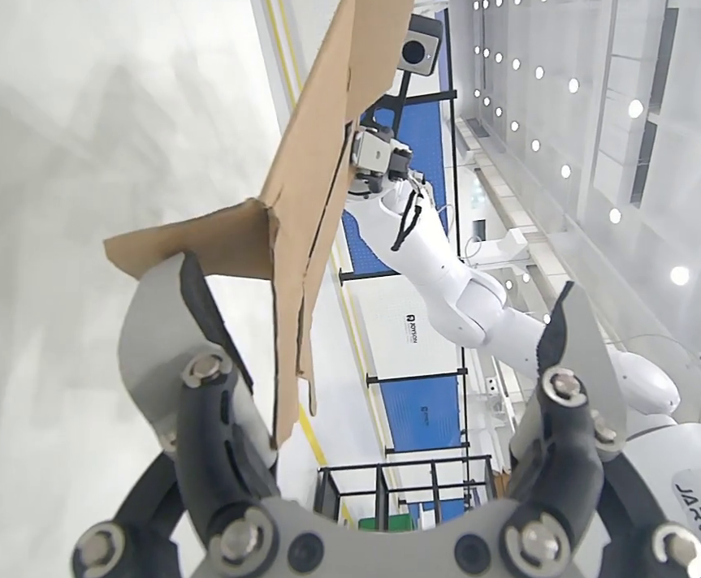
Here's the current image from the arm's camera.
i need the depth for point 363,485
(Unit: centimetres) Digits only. 294.2
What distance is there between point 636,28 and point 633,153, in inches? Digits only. 52.4
